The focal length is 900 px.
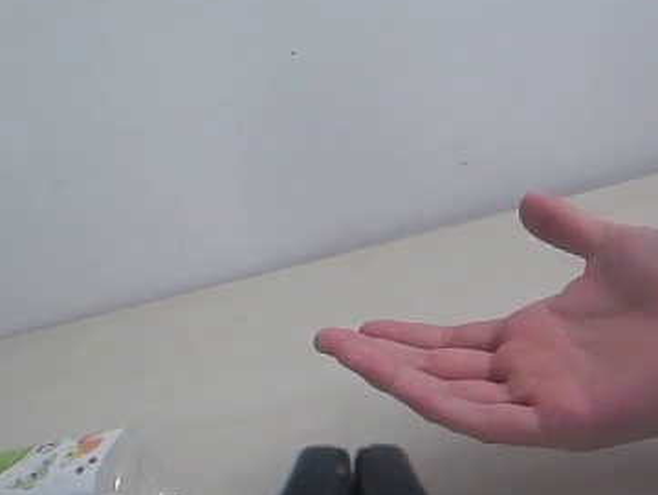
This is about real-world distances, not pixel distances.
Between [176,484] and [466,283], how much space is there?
23.5cm

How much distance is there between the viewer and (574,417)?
0.306 metres

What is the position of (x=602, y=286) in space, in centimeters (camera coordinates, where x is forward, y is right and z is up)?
(33.2, 10.1, -1.5)

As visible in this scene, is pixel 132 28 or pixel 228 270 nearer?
pixel 132 28

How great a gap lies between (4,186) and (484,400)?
572mm

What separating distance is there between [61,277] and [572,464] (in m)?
0.537

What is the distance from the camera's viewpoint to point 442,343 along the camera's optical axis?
1.193 ft

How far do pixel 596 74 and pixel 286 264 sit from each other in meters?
0.294

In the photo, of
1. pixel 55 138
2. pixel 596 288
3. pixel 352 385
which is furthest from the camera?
pixel 55 138

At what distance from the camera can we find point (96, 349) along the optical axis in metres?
0.764

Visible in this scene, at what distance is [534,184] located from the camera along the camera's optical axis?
68.7 centimetres

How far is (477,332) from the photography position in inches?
14.13

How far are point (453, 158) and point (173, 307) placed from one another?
27.4cm

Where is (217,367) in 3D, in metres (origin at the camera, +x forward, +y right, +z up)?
(0.653, -0.081, -0.087)

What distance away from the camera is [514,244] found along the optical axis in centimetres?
64.5

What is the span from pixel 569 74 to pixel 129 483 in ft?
1.318

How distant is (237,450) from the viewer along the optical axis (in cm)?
54.9

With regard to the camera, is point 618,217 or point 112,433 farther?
point 618,217

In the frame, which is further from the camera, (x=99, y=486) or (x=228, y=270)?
(x=228, y=270)

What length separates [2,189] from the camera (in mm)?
781

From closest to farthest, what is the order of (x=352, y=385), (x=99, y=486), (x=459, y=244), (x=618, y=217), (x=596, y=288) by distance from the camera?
(x=596, y=288) < (x=99, y=486) < (x=352, y=385) < (x=618, y=217) < (x=459, y=244)

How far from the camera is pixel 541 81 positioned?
0.644m

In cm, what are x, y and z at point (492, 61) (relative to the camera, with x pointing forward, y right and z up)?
(64.3, 11.6, 13.2)
